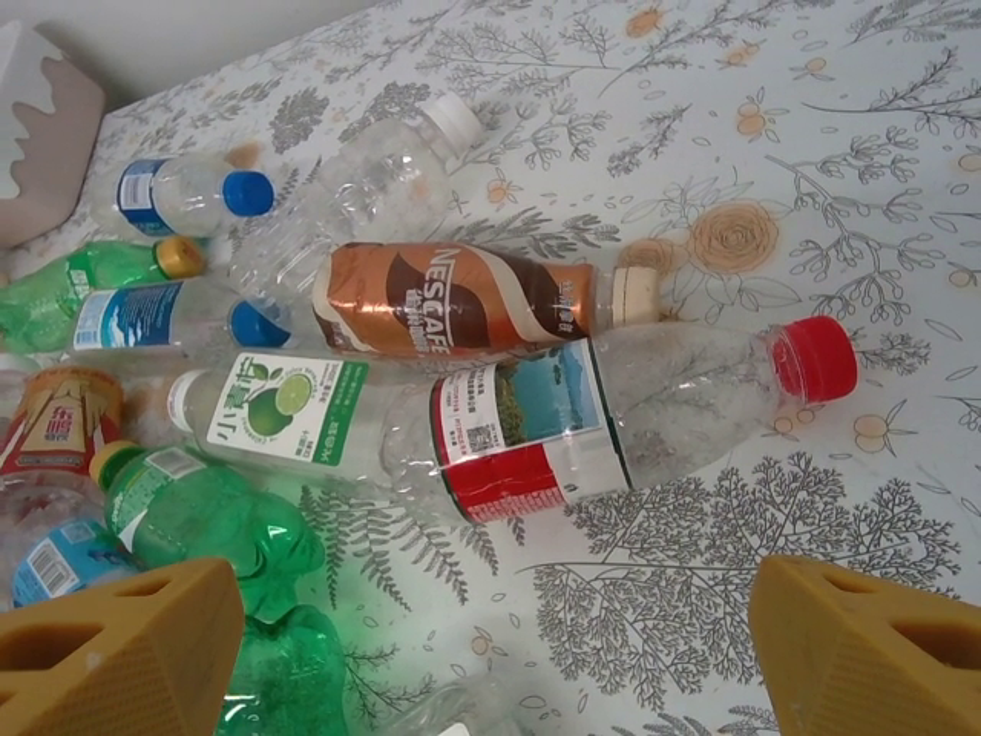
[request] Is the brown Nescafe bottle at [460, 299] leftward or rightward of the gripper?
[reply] left
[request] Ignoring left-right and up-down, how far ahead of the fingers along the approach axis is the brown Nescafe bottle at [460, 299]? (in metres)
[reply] roughly 0.186 metres
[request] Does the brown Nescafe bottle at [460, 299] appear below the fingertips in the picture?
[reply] no
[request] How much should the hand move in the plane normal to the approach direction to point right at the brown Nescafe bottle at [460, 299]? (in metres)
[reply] 0.015 metres to the left and 0.021 metres down
